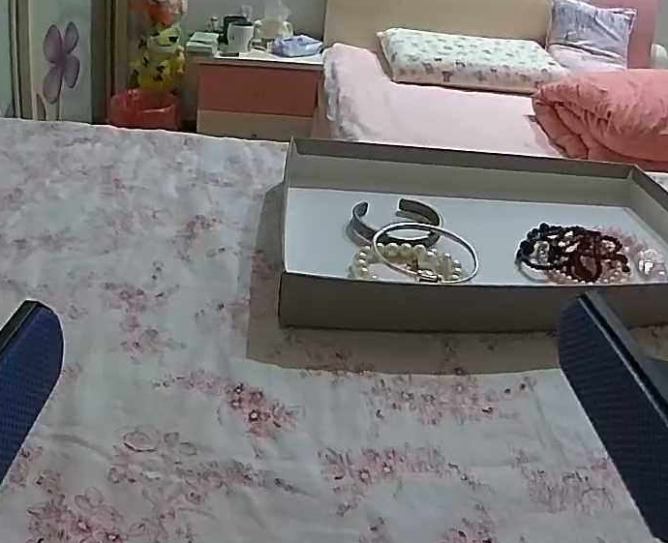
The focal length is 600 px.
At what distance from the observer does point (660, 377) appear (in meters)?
0.08

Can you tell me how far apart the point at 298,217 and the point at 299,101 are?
1.73 metres

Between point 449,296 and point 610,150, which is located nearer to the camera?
point 449,296

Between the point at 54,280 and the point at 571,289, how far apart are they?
0.30 metres

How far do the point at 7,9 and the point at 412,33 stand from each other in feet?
4.81

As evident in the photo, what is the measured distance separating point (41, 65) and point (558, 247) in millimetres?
1647

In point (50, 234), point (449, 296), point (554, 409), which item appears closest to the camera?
point (554, 409)

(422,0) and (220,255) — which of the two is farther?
(422,0)

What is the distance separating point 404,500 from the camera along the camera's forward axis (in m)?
0.24

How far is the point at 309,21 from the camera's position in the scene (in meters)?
2.24

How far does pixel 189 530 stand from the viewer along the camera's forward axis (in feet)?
0.69

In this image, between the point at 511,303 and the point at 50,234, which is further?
the point at 50,234

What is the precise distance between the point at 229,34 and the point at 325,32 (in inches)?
15.34

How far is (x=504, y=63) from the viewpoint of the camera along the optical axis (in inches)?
76.74

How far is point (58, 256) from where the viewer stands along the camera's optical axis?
0.35 m

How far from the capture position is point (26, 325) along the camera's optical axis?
97 mm

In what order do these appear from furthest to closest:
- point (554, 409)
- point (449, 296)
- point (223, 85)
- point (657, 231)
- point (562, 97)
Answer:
point (223, 85), point (562, 97), point (657, 231), point (449, 296), point (554, 409)

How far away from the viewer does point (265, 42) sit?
2.10 meters

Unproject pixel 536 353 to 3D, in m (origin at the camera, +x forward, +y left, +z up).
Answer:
(0.325, -0.114, -0.050)

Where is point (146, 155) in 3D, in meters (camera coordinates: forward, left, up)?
(0.504, 0.166, 0.099)

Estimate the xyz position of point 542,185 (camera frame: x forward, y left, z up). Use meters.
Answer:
(0.505, -0.185, 0.070)

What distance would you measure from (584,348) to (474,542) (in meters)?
0.15

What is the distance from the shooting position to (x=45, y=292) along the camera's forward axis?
0.32 m
